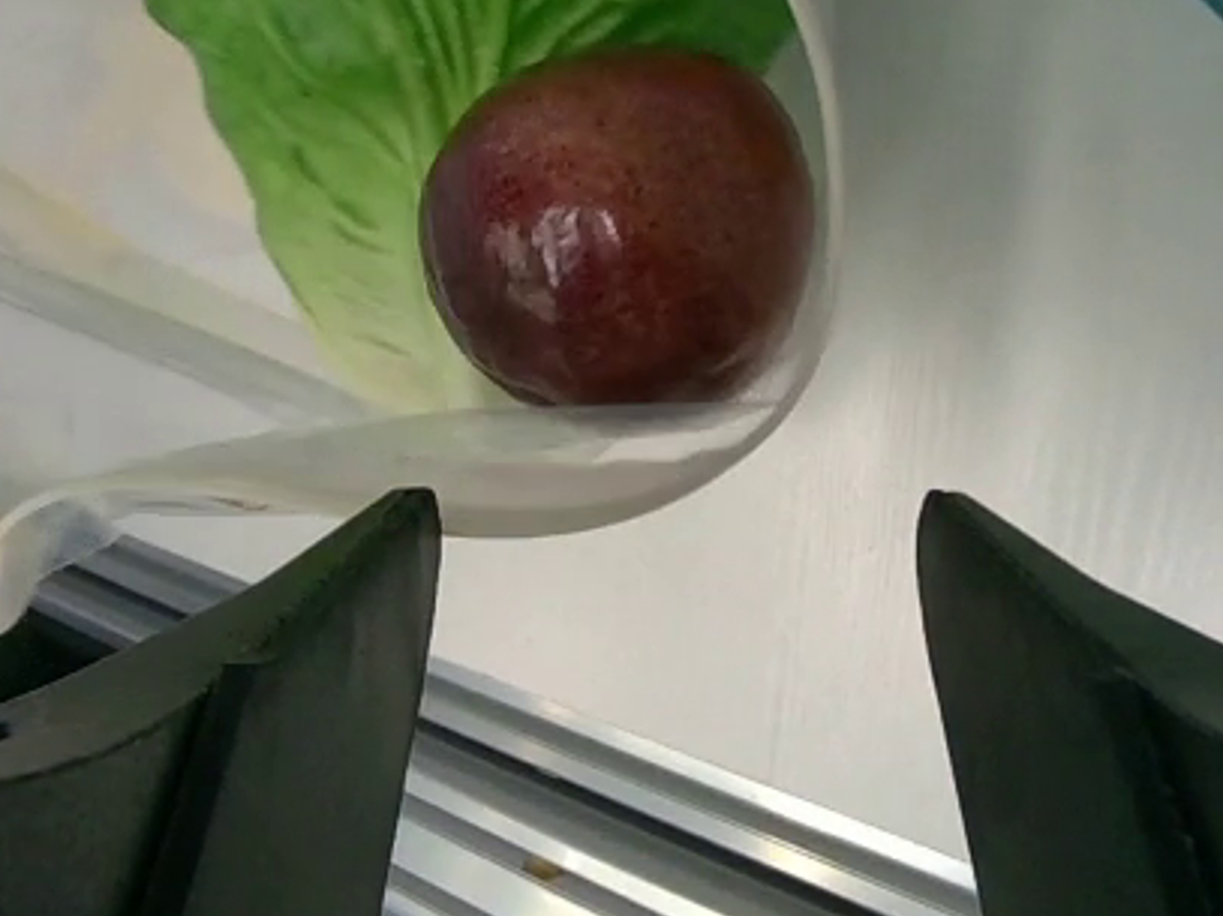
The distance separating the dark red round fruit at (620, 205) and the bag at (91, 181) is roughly 15.6 inches.
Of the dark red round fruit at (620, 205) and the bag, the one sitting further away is the bag.
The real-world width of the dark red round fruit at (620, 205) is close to 2.3 inches.
